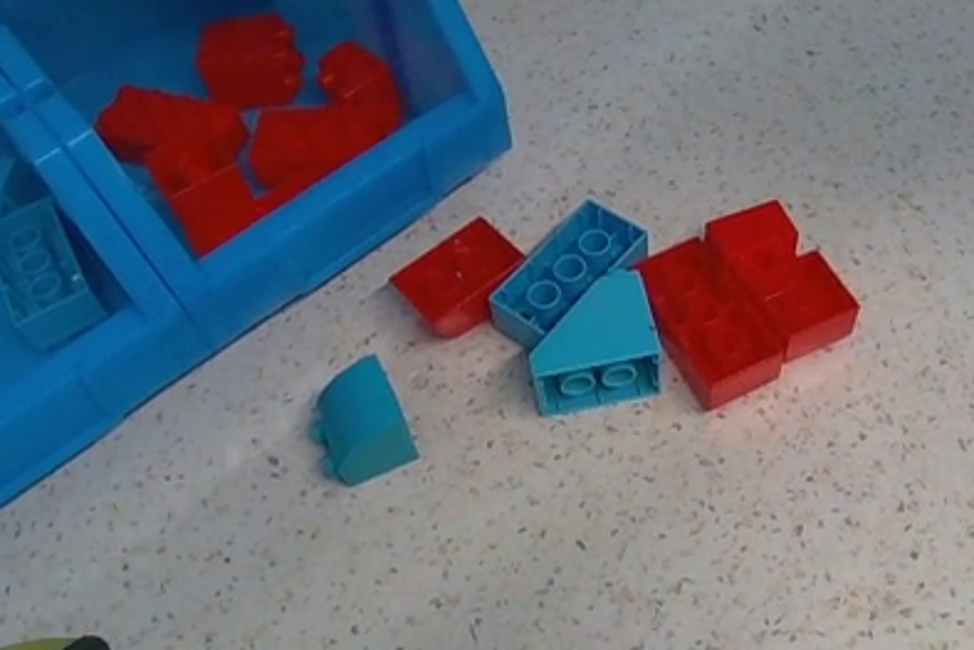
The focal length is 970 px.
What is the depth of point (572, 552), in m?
0.342
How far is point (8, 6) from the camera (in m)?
0.453
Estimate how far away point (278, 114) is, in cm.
43.8
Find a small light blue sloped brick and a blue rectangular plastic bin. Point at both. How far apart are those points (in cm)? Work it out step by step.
Small light blue sloped brick: pixel (50, 297), depth ≈ 39.2 cm
Blue rectangular plastic bin: pixel (77, 25), depth ≈ 48.0 cm
Offset in the image plane ≈ 14.5 cm
Depth offset = 48.0 - 39.2 = 8.8 cm
Total distance = √(offset in the image plane² + depth offset²) = √(14.5² + 8.8²) = 17.0 cm
